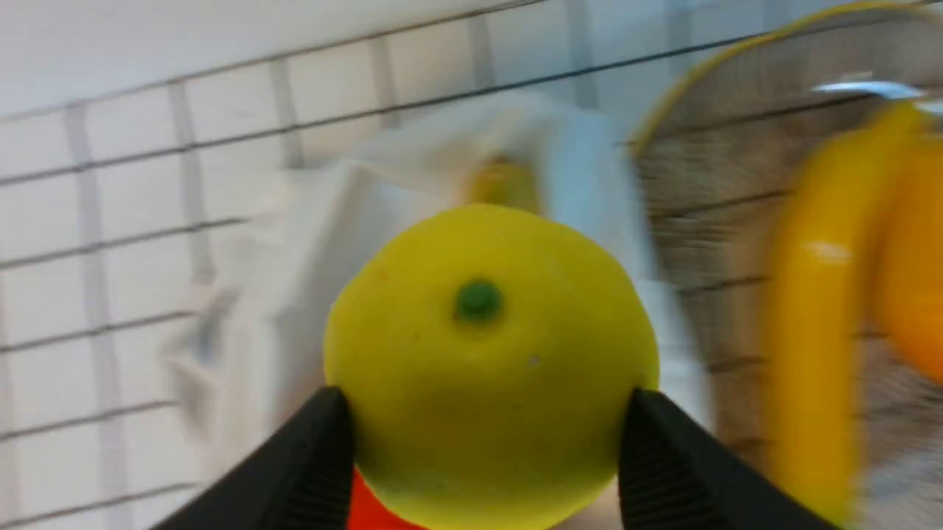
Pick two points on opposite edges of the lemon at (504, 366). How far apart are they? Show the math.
Physical size ≈ 5.3 cm
Edges: (352, 421), (646, 317)
Apparent size = √((646 - 352)² + (421 - 317)²) = 312 px
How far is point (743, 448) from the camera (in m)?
0.307
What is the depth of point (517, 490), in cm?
10.4
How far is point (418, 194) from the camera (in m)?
0.275
